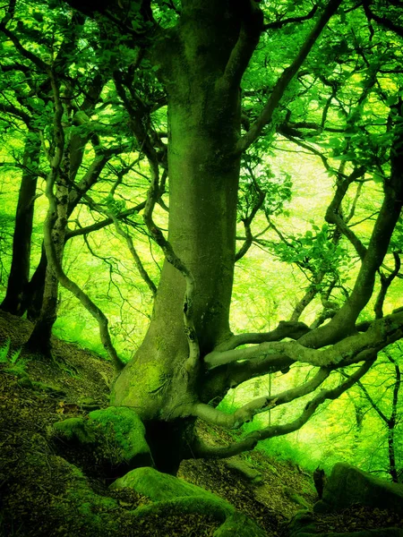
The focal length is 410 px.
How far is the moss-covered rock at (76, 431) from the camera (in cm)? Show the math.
Edge pixels: (53, 433), (94, 431)
True size: about 32.5 cm
Apparent size = sqrt((94 - 53)^2 + (433 - 431)^2) = 41 px
Depth = focal length * true size / apparent size = 410 * 32.5 / 41 = 325.0 cm
